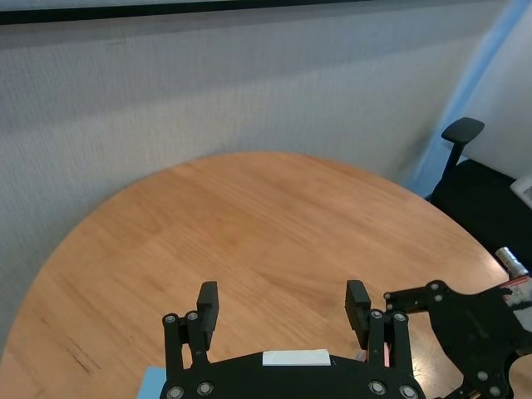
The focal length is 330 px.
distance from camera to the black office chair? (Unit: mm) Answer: 1098 mm.
